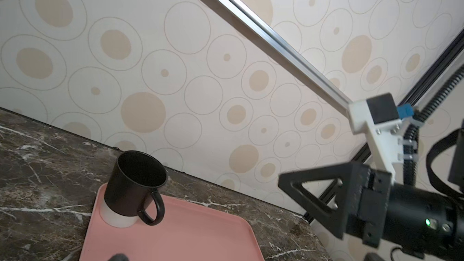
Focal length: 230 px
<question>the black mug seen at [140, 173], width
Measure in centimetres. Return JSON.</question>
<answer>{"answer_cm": 8.0}</answer>
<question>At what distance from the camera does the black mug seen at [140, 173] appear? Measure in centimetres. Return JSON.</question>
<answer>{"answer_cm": 43.2}</answer>
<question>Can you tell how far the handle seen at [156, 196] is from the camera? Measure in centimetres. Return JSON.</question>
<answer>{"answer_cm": 38.0}</answer>
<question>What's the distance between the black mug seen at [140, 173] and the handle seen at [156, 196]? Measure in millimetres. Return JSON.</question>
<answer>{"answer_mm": 77}</answer>
